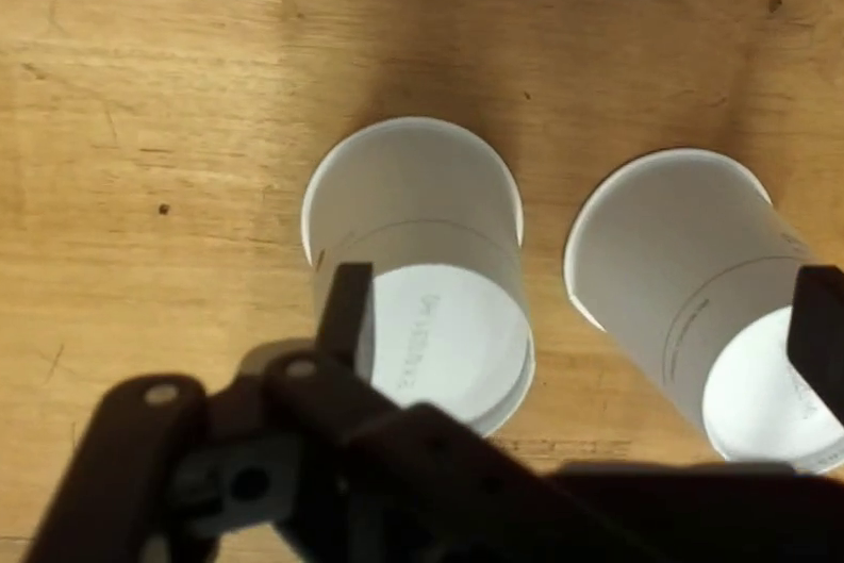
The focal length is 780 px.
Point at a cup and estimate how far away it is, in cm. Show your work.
Location: (683, 255)
Edges: (658, 387), (804, 243)
Span in pixels = sqrt((804 - 658)**2 + (387 - 243)**2) = 205 px
Physical span ~ 6.6 cm
Distance = focal length * physical span / span in pixels = 780 * 6.6 / 205 = 25.1 cm
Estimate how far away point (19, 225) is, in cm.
30.6
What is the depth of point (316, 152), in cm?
30.5
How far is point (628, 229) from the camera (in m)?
0.291
